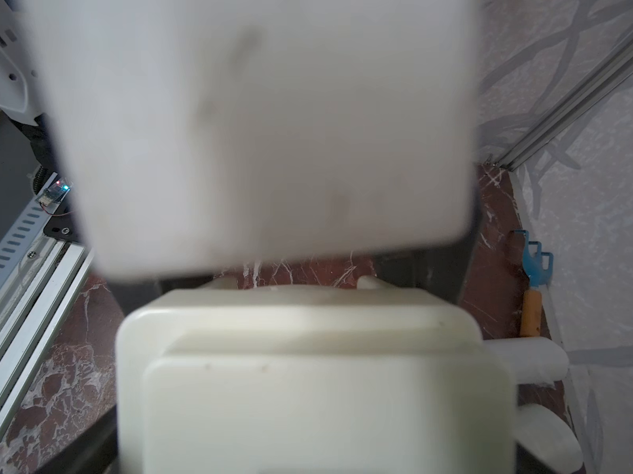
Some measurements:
the plastic wrap roll seen at x=535, y=359 offset from the gripper tips along pointing direction - 19 cm
